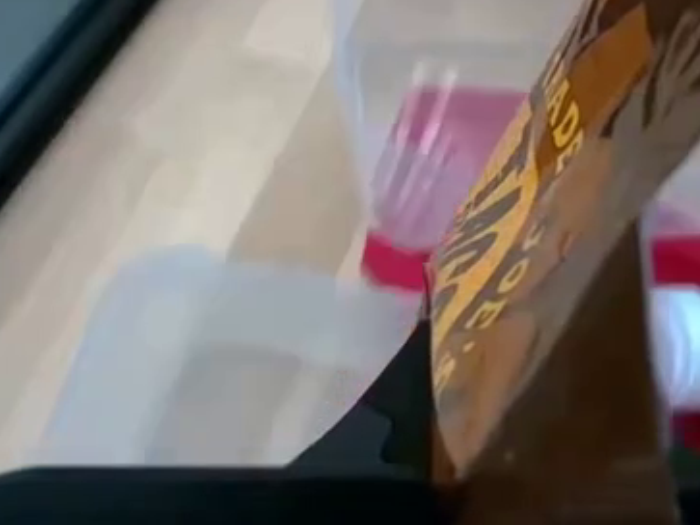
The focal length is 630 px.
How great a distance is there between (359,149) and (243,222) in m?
0.064

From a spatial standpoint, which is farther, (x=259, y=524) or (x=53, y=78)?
(x=53, y=78)

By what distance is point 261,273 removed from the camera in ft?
0.876

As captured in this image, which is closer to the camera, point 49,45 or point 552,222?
point 552,222

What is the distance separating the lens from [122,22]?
0.321m

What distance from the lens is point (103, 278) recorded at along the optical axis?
0.266m

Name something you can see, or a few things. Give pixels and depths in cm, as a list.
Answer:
- dark brown packet [575, 259]: 6.1 cm

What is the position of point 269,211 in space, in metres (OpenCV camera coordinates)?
(-0.035, -0.023, 0.280)

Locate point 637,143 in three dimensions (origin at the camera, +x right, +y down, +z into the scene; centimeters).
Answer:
(2.8, -1.1, 5.8)

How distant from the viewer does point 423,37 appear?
0.324 metres

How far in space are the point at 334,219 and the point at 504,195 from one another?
0.190 meters

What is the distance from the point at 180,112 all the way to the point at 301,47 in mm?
71

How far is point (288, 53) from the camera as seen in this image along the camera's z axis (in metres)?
0.321

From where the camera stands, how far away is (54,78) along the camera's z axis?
0.967ft

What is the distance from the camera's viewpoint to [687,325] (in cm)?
20.6

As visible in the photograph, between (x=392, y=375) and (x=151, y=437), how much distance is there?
0.180m

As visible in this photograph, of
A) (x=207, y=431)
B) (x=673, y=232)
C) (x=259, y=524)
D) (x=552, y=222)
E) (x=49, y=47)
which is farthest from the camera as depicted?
(x=49, y=47)

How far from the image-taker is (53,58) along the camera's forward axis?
0.298 metres
